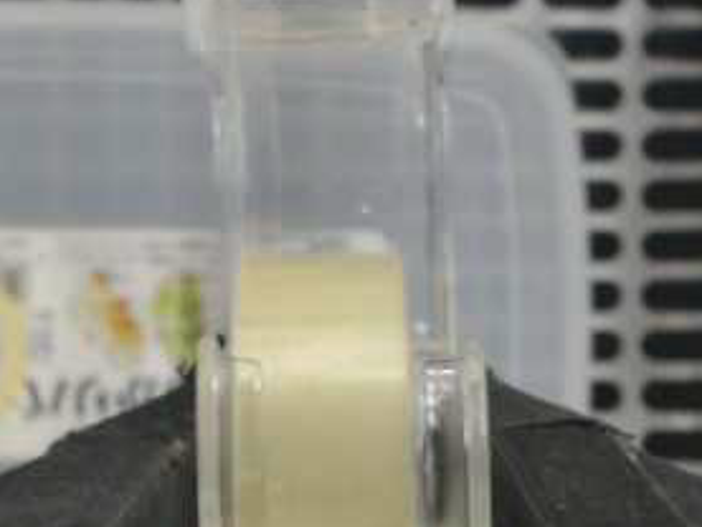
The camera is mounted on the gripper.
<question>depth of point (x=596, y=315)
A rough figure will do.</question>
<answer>Approx. 464 millimeters</answer>
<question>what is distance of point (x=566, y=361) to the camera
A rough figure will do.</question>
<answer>Approx. 386 millimeters</answer>
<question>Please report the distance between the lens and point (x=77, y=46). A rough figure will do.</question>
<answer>Approx. 379 millimeters</answer>
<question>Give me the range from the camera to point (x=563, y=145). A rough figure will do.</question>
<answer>Approx. 386 millimeters</answer>
